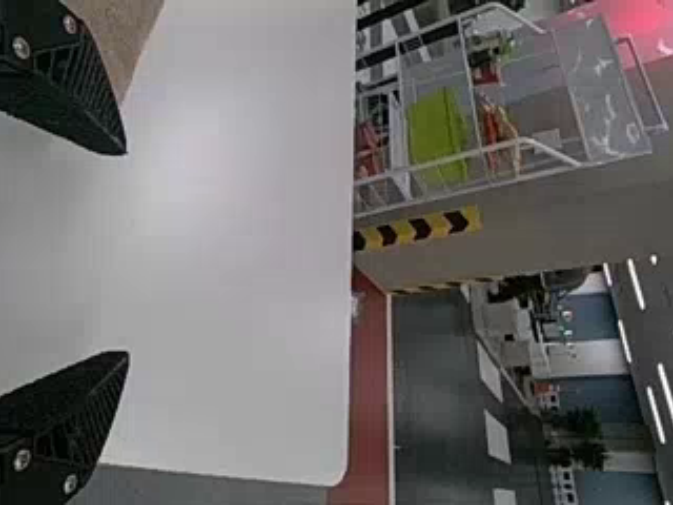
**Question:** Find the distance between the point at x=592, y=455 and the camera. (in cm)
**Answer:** I'd estimate 1010.6 cm.

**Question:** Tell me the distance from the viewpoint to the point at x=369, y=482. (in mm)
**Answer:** 2636 mm, roughly.

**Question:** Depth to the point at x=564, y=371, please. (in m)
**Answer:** About 10.069 m.

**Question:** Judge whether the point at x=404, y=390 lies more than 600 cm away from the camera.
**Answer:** No

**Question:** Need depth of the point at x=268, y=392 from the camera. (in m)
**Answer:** Roughly 0.435 m from the viewpoint.

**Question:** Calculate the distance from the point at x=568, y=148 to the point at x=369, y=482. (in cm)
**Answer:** That's roughly 206.9 cm.

